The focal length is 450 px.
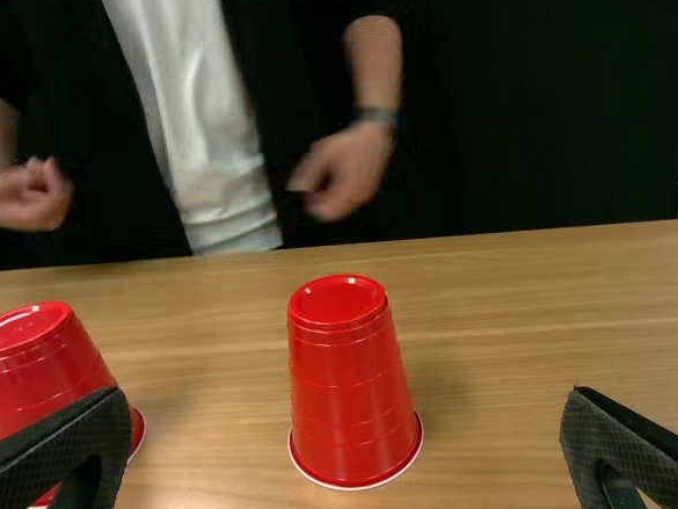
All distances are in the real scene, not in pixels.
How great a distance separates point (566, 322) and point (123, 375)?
0.416 m

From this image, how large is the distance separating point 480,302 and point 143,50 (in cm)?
50.1

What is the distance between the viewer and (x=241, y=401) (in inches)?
14.59

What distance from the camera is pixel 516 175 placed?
737 mm

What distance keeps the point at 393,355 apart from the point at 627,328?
0.828ft

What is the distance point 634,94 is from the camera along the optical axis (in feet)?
2.208

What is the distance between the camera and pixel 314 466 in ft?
0.960

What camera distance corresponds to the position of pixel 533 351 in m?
0.384

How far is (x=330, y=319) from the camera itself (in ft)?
0.858

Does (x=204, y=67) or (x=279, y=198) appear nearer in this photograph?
(x=204, y=67)

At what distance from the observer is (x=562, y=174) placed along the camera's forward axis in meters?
0.732

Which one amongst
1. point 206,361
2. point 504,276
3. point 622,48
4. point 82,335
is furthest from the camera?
point 622,48

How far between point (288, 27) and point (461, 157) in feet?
1.105

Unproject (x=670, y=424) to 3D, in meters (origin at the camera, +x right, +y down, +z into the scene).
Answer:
(0.224, 0.115, 0.299)

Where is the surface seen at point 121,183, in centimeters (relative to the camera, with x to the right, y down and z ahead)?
(-31.1, -10.1, 64.1)

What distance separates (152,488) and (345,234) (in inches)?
17.60

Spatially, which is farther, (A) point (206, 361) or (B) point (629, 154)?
(B) point (629, 154)

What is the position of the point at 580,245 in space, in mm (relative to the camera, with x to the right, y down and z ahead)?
(300, -12, 553)

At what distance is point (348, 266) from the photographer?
578 millimetres

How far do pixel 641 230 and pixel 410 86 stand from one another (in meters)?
0.377

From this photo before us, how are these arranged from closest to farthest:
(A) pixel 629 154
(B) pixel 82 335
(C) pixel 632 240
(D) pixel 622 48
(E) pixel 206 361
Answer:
1. (B) pixel 82 335
2. (E) pixel 206 361
3. (C) pixel 632 240
4. (D) pixel 622 48
5. (A) pixel 629 154

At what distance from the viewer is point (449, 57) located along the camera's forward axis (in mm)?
667

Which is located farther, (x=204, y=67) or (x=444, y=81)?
(x=444, y=81)
